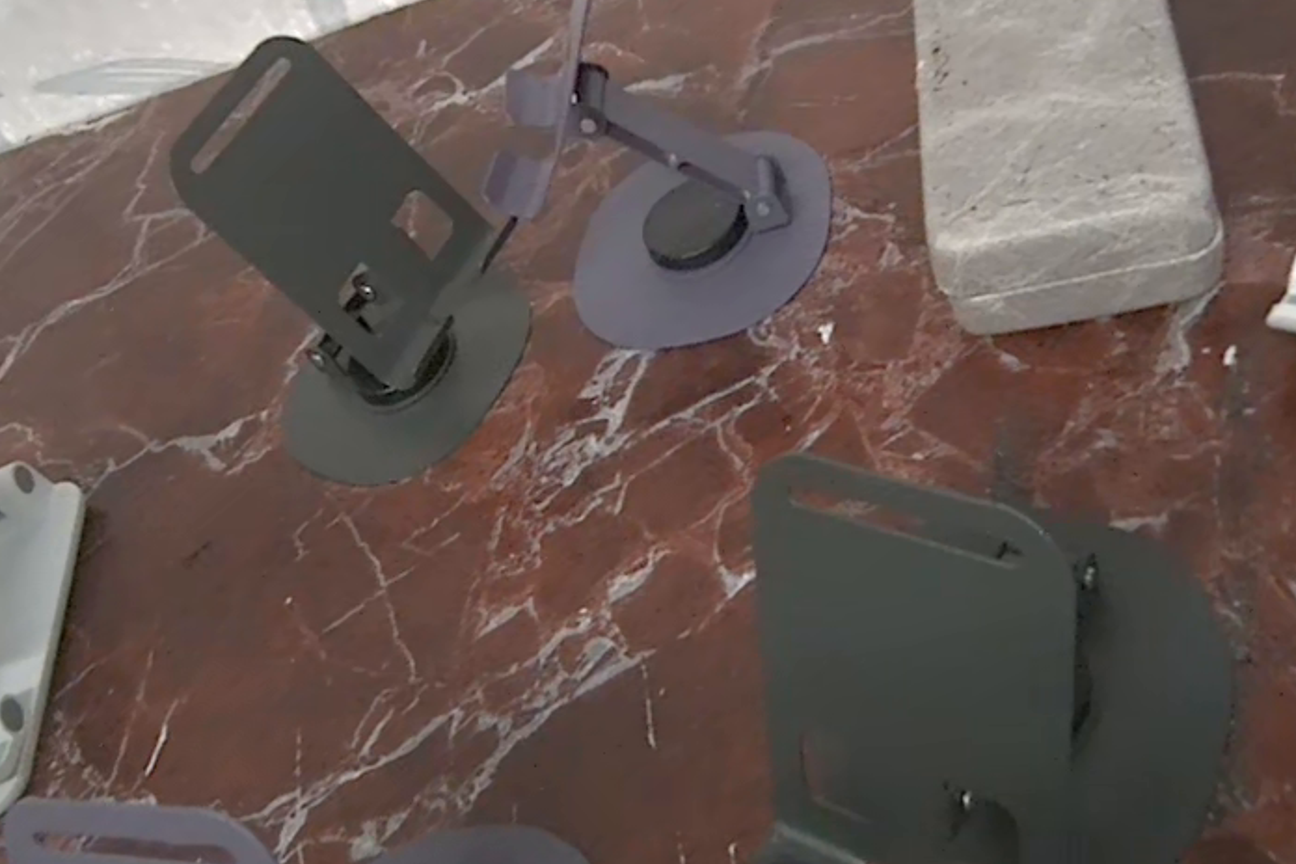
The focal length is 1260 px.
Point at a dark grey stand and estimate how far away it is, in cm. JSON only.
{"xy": [999, 650], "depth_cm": 20.2}
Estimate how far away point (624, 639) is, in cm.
30.7
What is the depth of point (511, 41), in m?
0.498
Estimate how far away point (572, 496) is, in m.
0.342
